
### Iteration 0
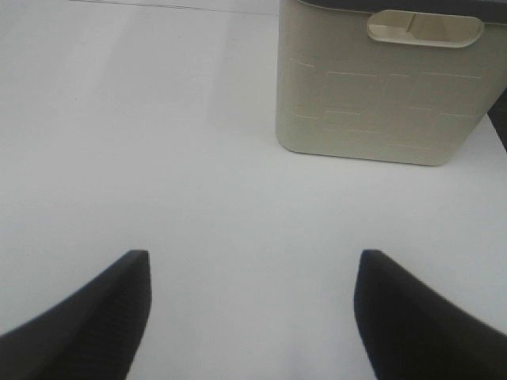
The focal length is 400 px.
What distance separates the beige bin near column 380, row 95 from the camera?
around 381 mm

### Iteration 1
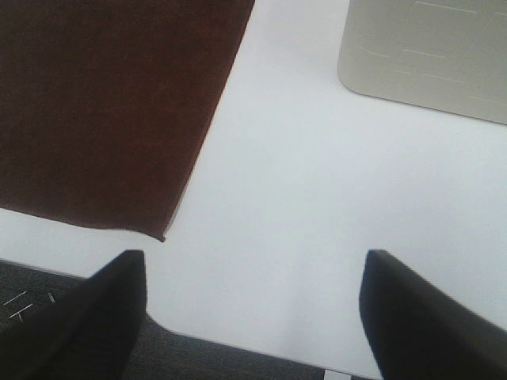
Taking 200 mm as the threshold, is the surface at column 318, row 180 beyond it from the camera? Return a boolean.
true
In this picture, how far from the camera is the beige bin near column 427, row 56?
around 343 mm
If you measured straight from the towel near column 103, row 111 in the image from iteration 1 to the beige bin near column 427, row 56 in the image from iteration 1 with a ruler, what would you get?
around 313 mm
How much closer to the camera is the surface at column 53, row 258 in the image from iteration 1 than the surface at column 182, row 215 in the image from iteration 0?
73 mm
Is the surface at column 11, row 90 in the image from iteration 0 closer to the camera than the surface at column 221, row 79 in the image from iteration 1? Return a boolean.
false
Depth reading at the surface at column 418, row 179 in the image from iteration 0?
around 463 mm
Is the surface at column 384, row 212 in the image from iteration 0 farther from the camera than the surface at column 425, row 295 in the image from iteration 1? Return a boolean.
true
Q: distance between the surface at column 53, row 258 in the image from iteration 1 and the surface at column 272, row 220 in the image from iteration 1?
around 194 mm
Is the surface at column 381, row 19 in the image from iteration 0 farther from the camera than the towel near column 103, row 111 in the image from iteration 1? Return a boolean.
true
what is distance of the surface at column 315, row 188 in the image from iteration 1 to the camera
around 376 mm
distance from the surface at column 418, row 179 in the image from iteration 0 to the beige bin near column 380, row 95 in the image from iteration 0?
around 134 mm
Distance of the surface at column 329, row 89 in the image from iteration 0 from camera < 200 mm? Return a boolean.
false
